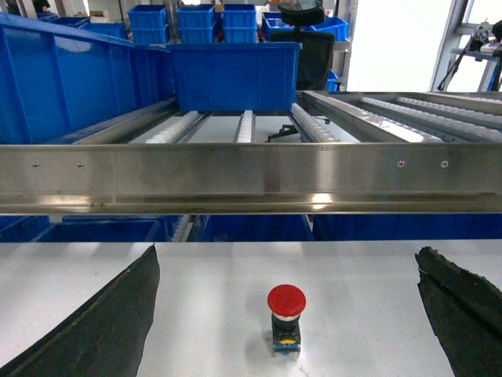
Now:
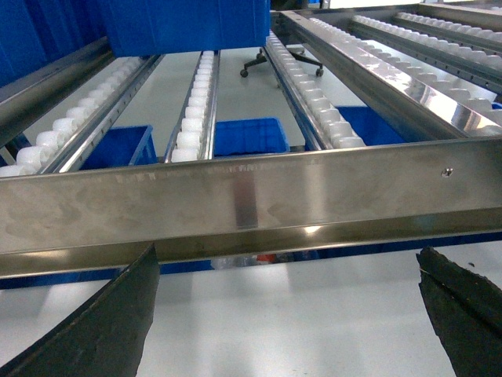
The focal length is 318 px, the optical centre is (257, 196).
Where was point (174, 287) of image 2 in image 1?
[220, 249]
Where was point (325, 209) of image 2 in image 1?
[326, 180]
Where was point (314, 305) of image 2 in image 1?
[320, 264]
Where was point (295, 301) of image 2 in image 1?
[306, 262]
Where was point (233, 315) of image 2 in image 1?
[261, 266]
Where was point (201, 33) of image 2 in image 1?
[244, 95]
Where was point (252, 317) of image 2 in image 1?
[275, 268]
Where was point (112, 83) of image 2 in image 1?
[180, 123]
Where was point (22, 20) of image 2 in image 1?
[127, 81]
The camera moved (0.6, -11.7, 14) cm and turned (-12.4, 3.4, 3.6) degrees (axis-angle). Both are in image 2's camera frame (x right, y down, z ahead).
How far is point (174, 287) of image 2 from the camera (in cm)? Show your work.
Same point in image 1: (220, 249)
Lens distortion: small
With the camera's turn undone = (220, 249) rotated by (12.4, -3.4, -3.6) degrees = (203, 183)
Disparity in y = 183 - 287 = -104 px
Pixels from centre = 183 - 196 = -13 px
Depth = (focal length × move down - pixels from centre × move ahead) / disparity = (318 × (-11.7) - (-13) × 14) / (-104) = (-3720.6 - (-182)) / (-104) = -3538.6 / (-104) = 34.0 cm
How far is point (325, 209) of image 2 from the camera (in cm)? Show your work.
Same point in image 1: (326, 180)
Lens distortion: small
With the camera's turn undone = (326, 180) rotated by (12.4, -3.4, -3.6) degrees = (305, 106)
Disparity in y = 106 - 209 = -103 px
Pixels from centre = 106 - 196 = -90 px
Depth = (focal length × move down - pixels from centre × move ahead) / disparity = (318 × (-11.7) - (-90) × 14) / (-103) = (-3720.6 - (-1260)) / (-103) = -2460.6 / (-103) = 23.9 cm
